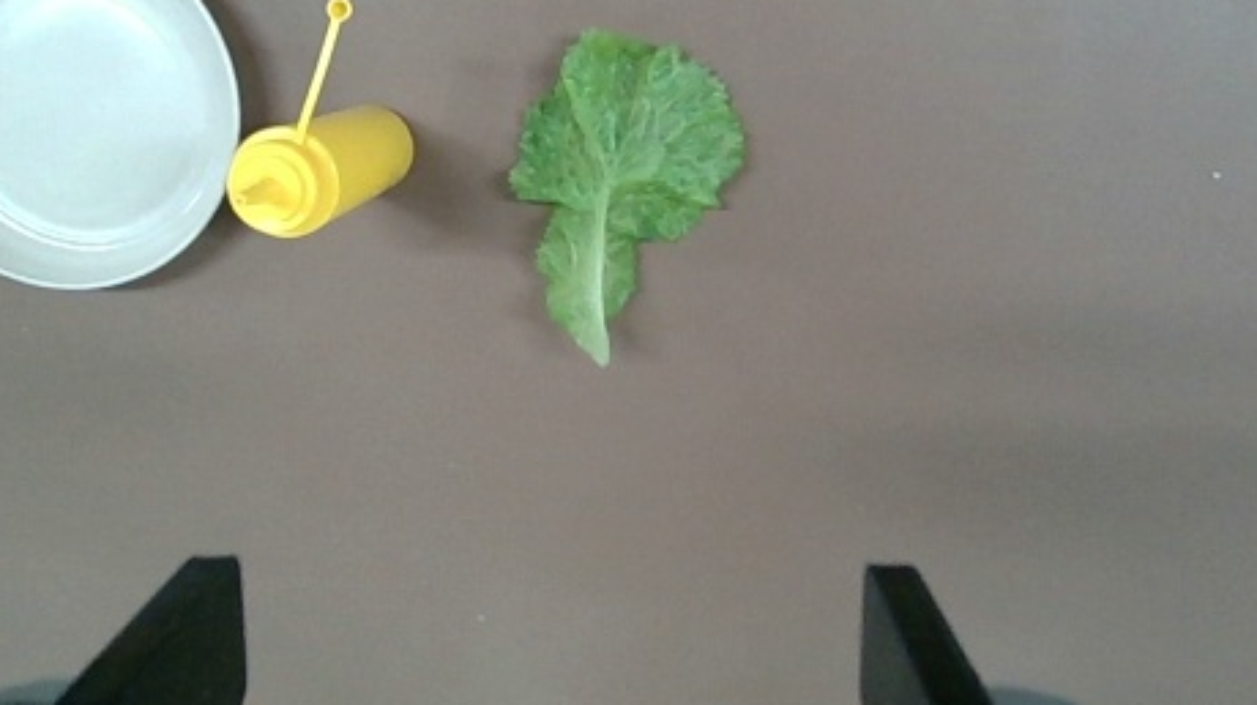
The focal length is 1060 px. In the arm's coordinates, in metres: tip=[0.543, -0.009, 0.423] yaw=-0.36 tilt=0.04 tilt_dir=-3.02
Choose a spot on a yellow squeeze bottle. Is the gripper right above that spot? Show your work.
Yellow squeeze bottle: pixel (307, 173)
Spot straight below the gripper: (632, 213)
Gap right in the image: about -0.130 m
Gap up in the image: about 0.038 m
Image right, in the arm's axes = (cos(yaw), sin(yaw)) = (cos(-0.36), sin(-0.36)) = (0.936, -0.352)
Image up, in the arm's axes = (-sin(yaw), cos(yaw)) = (0.352, 0.936)
Move = gap right * image right + gap up * image up = -0.130 * (0.936, -0.352) + 0.038 * (0.352, 0.936) = (-0.108, 0.081) m
New position = tip + move = (0.543, -0.009) + (-0.108, 0.081) = (0.435, 0.072) m
Distance to move = sqrt((-0.108)^2 + 0.081^2) = 0.135 m
Lined up (within 0.02 m)? 0.135 >= 0.02, so no
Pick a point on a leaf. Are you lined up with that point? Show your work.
Leaf: pixel (635, 146)
Spot straight below the gripper: (632, 213)
Gap right in the image: about 0.002 m
Gap up in the image: about 0.037 m
Image right, in the arm's axes = (cos(yaw), sin(yaw)) = (cos(-0.36), sin(-0.36)) = (0.936, -0.352)
Image up, in the arm's axes = (-sin(yaw), cos(yaw)) = (0.352, 0.936)
Move = gap right * image right + gap up * image up = 0.002 * (0.936, -0.352) + 0.037 * (0.352, 0.936) = (0.015, 0.034) m
New position = tip + move = (0.543, -0.009) + (0.015, 0.034) = (0.558, 0.025) m
Distance to move = sqrt(0.015^2 + 0.034^2) = 0.037 m
Lined up (within 0.02 m)? 0.037 >= 0.02, so no
